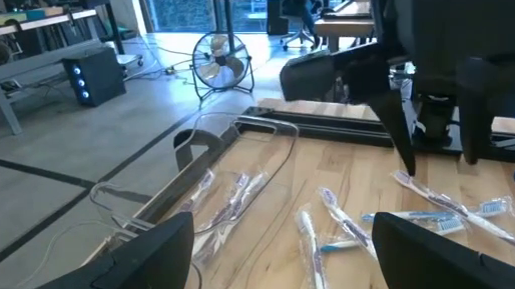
- the toothbrush located at (441, 200) offset from gripper (L/R): Right 24.9 cm
- the toothbrush located at (441, 200) forward separation from fingertips along the gripper's pointing direction: 32.2 cm
